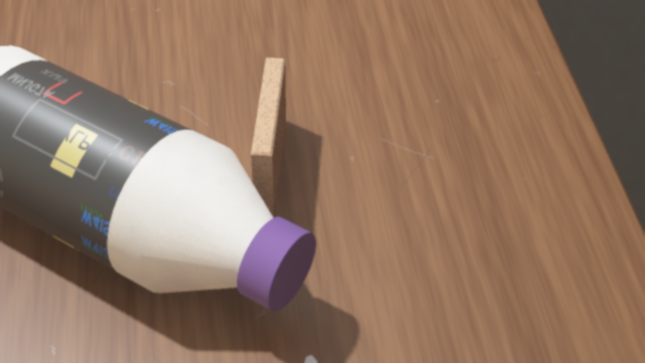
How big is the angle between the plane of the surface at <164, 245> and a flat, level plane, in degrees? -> 64
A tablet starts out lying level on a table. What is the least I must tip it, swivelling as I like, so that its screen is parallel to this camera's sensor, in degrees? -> 43
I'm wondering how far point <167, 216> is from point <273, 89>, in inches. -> 3.4
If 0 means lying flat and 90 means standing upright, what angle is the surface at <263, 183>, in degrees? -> 90
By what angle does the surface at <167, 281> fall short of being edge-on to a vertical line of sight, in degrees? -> 10
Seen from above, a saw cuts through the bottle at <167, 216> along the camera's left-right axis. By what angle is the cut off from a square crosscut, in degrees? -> 59
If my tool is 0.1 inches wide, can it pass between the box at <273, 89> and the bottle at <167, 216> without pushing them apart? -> yes
